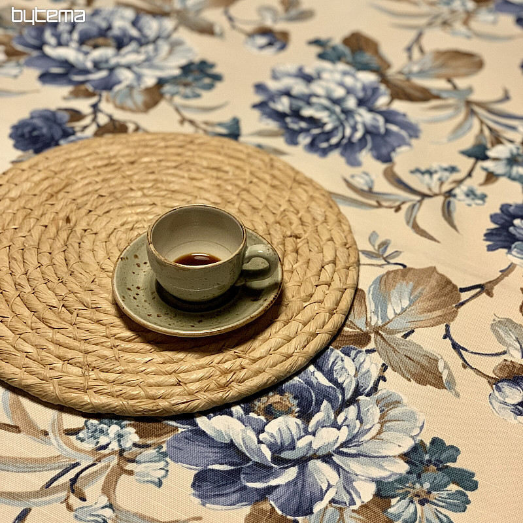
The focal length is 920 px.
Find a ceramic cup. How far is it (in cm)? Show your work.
Location: (206, 240)
Opposite edges: (147, 243), (278, 264)
Size in pixels = sqrt((278 - 147)**2 + (264 - 243)**2) = 133 px
True size ~ 9.2 cm
Distance from the camera = focal length * true size / size in pixels = 920 * 9.2 / 133 = 63.6 cm
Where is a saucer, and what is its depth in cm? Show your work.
Location: (188, 314)
Opposite edges: (112, 291), (273, 302)
Size in pixels = sqrt((273 - 112)**2 + (302 - 291)**2) = 161 px
True size ~ 11.1 cm
Distance from the camera = focal length * true size / size in pixels = 920 * 11.1 / 161 = 63.4 cm
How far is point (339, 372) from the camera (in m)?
0.646
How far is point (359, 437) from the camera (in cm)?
61.1
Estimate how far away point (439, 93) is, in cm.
91.8
